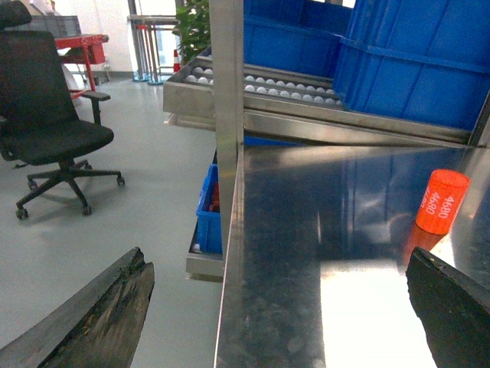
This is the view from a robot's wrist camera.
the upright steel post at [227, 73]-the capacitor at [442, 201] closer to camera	the capacitor
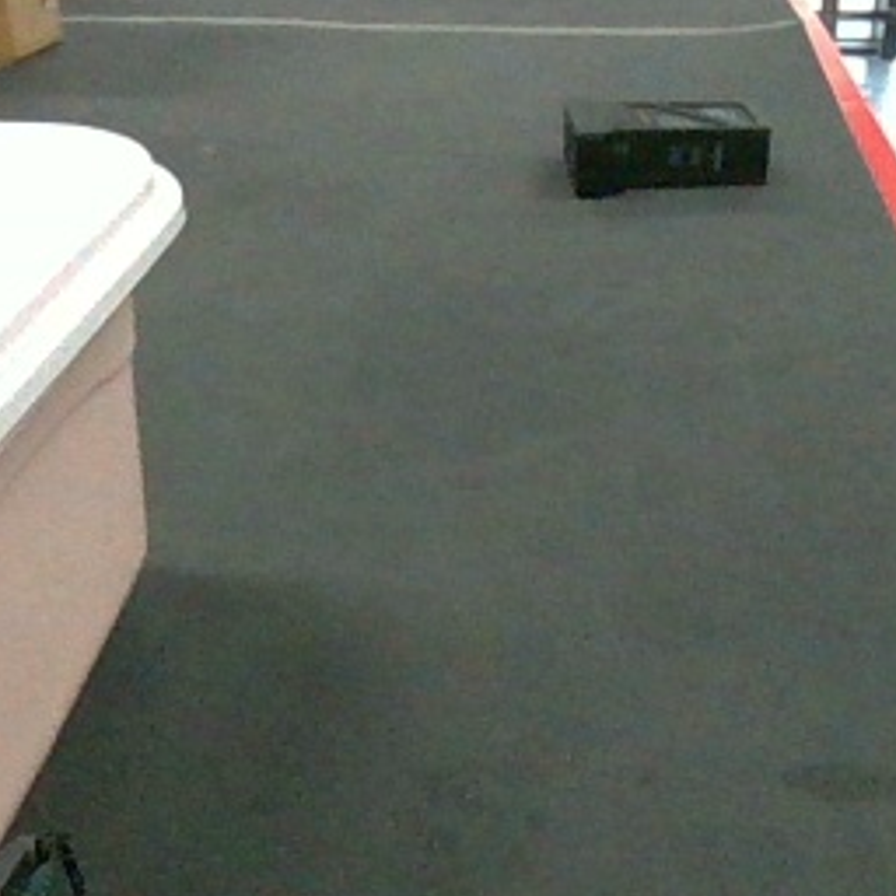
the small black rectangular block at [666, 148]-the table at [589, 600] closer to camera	the table
